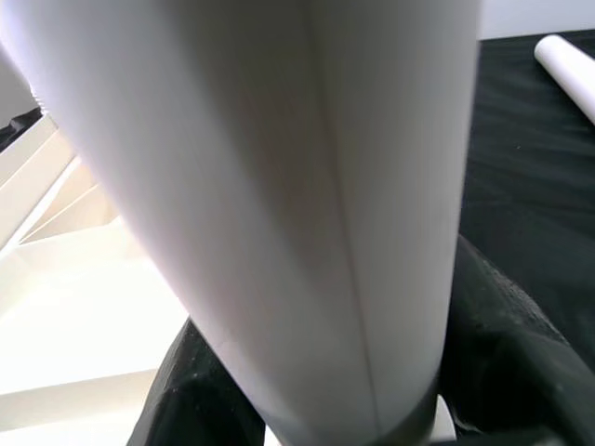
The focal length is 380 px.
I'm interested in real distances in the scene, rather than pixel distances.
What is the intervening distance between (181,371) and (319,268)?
0.030 m

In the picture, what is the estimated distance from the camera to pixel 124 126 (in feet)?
0.143

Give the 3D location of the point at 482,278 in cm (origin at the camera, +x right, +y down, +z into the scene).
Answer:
(3.2, 1.0, 6.5)

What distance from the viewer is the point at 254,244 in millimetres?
51

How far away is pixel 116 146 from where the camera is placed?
0.045 m

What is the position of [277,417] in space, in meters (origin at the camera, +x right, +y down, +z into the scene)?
(-0.003, 0.033, 0.063)

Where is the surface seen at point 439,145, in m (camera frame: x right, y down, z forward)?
(0.019, -0.010, 0.051)

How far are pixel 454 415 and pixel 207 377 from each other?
43 millimetres

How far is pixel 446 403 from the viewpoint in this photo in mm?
66

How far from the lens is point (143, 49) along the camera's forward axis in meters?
0.038

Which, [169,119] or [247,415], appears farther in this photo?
[247,415]

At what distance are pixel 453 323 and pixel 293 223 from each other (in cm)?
3.3

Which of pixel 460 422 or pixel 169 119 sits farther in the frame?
pixel 460 422

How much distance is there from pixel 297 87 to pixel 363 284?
30mm

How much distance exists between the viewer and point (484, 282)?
0.064m

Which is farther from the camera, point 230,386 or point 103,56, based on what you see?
point 230,386

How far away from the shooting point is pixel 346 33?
0.131 feet

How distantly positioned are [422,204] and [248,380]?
0.039 m

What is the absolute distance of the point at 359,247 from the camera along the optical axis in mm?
53

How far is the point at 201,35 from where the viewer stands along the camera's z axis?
0.124 ft

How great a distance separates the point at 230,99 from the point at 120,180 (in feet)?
0.062
